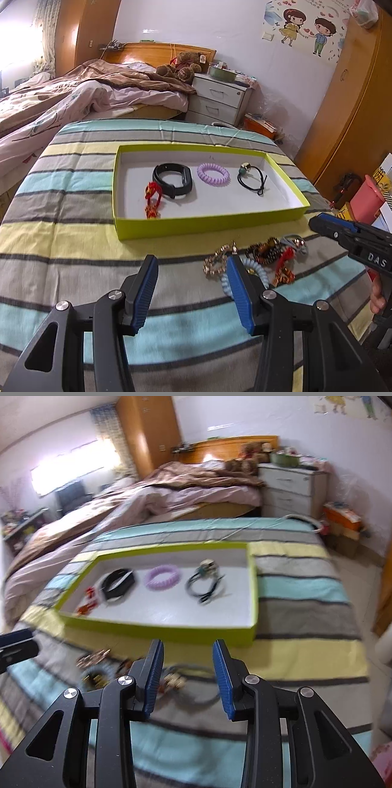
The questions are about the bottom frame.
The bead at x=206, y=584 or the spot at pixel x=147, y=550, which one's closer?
bead at x=206, y=584

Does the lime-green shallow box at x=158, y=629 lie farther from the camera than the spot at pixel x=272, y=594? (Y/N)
N

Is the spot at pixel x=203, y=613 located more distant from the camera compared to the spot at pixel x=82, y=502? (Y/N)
N

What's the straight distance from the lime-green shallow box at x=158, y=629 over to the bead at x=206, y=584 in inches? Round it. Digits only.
4

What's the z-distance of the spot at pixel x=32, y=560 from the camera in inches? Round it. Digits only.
24

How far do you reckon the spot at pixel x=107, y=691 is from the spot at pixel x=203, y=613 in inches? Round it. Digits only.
6

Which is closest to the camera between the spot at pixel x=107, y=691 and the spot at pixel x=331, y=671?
spot at pixel x=107, y=691

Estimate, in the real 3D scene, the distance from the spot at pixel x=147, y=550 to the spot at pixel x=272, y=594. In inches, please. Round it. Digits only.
8

